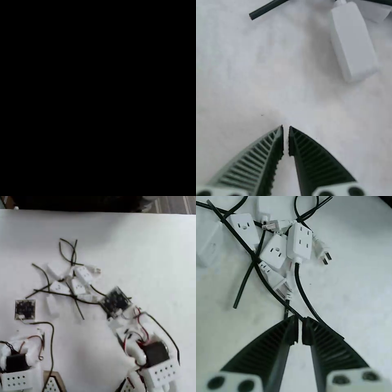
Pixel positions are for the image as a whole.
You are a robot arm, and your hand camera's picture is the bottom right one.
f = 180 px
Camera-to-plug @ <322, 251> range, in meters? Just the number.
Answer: 0.285
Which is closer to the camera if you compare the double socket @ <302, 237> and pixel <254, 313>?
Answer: pixel <254, 313>
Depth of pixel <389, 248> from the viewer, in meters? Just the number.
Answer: 0.347
